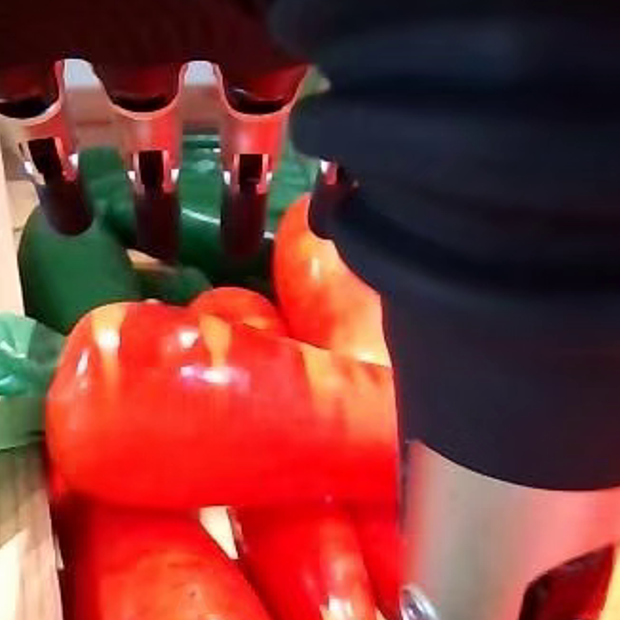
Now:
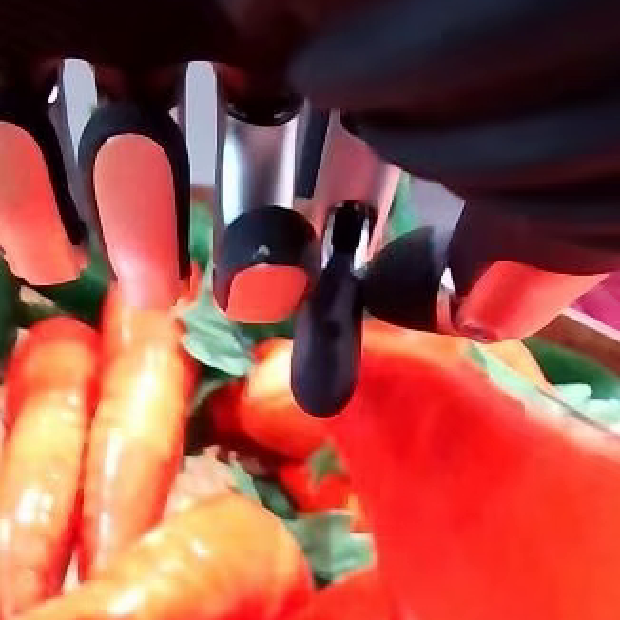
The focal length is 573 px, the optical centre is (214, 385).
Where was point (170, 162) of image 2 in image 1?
moved
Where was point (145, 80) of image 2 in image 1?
moved
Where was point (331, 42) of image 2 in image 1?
on the gripper
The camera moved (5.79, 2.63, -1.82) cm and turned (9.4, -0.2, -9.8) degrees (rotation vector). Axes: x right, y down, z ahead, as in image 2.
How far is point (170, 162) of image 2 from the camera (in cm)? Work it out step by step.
In image 1: it moved, so can't triangulate
Depth by eye ≈ 8.6 cm
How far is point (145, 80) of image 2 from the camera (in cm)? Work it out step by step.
In image 1: it moved, so can't triangulate
Depth by eye ≈ 7.8 cm
